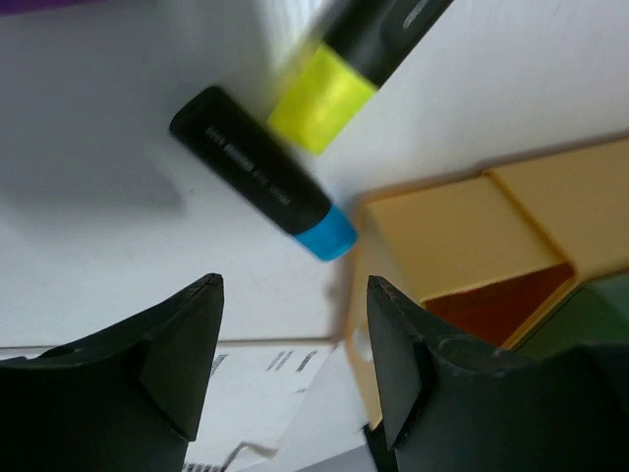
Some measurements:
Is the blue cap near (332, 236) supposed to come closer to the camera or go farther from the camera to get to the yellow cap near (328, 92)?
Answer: closer
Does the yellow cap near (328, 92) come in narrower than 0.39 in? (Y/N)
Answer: N
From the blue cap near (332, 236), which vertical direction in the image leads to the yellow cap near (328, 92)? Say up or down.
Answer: up
